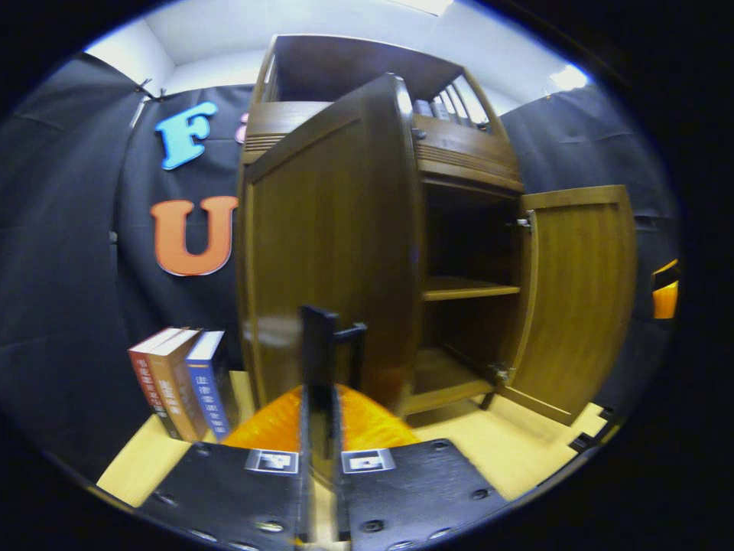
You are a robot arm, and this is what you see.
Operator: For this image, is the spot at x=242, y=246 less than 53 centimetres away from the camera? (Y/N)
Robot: Y.
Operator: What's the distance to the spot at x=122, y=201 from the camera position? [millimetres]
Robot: 453 millimetres.
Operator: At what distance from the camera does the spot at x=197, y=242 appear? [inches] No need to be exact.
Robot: 25 inches.
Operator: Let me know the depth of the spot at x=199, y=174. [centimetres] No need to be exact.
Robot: 60 centimetres.
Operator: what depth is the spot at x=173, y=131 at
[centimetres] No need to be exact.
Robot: 51 centimetres.
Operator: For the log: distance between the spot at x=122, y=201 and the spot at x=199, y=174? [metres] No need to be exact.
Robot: 0.30 metres.
